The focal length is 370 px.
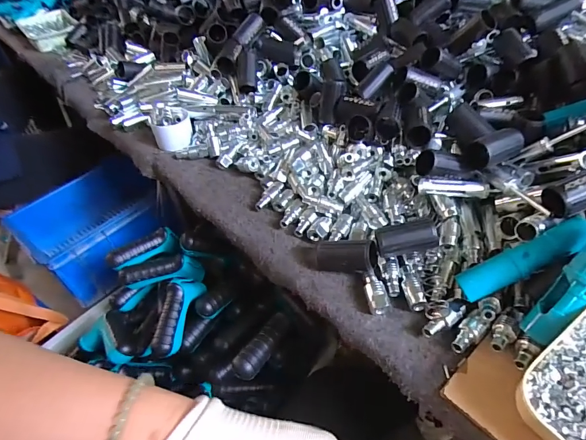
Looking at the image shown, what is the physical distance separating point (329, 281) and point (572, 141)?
12.28 inches

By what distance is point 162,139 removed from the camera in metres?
0.621

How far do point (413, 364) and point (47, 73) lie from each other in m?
1.020

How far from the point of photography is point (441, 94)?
0.556 m

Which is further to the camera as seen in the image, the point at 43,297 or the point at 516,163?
the point at 43,297

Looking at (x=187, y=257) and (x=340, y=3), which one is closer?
(x=187, y=257)

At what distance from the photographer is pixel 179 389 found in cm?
67.0

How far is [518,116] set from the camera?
0.449m

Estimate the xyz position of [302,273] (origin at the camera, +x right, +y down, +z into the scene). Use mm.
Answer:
(11, 63, 435)

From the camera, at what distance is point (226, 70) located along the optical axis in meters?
0.647

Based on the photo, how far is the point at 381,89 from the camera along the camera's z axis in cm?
57.2

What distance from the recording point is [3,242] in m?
1.237

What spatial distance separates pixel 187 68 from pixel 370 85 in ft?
1.130

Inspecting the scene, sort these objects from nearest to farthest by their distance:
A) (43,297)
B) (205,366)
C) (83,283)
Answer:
(205,366) < (83,283) < (43,297)

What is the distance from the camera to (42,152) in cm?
117.6

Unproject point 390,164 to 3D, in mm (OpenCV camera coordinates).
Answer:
(128, -72, 493)

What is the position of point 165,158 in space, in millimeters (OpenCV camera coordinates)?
(-209, -100, 608)

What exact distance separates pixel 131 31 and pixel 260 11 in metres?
0.349

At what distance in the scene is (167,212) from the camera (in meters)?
0.807

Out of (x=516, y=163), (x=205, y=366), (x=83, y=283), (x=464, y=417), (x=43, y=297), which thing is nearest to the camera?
(x=464, y=417)

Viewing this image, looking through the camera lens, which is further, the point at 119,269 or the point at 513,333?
the point at 119,269

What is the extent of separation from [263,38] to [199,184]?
1.062ft

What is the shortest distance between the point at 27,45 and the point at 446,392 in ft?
4.287
